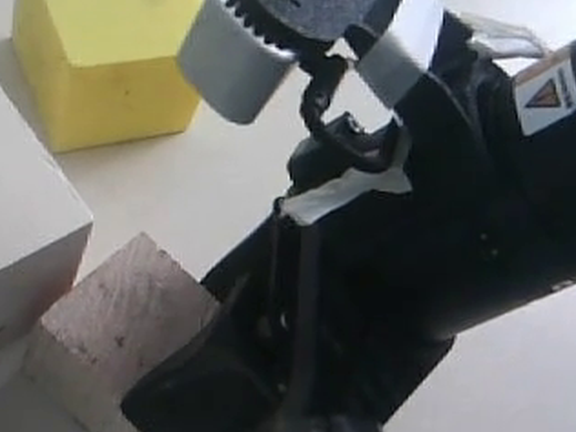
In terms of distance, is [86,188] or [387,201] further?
[86,188]

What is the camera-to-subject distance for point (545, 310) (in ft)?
1.39

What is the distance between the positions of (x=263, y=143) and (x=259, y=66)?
213 mm

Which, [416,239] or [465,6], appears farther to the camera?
[465,6]

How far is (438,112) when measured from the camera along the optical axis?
210 mm

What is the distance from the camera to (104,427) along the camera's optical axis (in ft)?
1.02

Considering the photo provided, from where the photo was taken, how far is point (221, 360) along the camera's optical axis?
9.77 inches

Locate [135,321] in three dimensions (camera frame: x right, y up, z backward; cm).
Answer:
(-5.0, -3.5, -29.8)

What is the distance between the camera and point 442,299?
0.23 metres

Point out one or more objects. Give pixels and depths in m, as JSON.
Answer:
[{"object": "yellow cube", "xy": [106, 33], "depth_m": 0.338}, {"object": "medium wooden cube", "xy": [113, 332], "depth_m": 0.294}]

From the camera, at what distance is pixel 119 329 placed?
29.6 centimetres

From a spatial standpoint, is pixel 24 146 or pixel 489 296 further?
pixel 24 146

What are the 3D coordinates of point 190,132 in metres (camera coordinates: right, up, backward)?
(-0.043, 0.037, -0.403)

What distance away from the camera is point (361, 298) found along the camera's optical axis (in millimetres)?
235

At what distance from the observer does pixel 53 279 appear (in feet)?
0.99

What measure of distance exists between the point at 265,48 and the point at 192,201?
0.643 feet

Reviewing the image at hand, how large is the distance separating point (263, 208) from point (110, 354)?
0.413 ft

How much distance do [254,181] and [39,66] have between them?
3.99 inches
